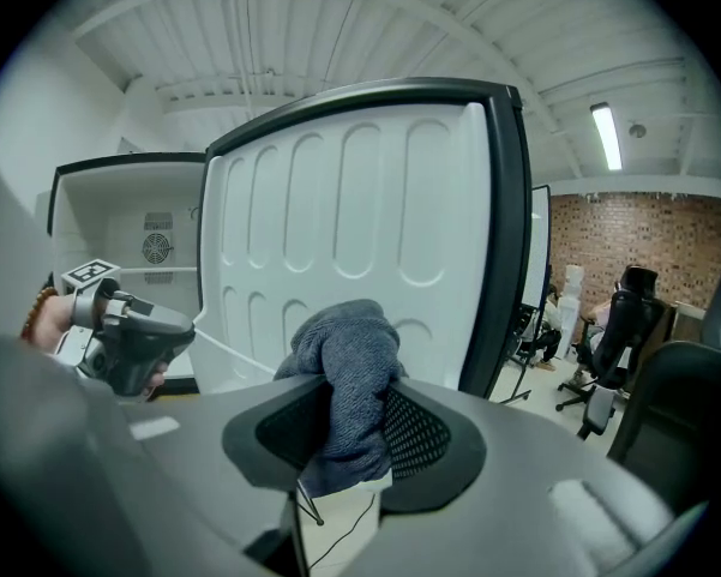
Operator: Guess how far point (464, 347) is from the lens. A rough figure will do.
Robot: 126 mm
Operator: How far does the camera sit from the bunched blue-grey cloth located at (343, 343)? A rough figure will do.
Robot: 97 mm
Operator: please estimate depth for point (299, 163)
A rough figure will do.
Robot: 164 mm
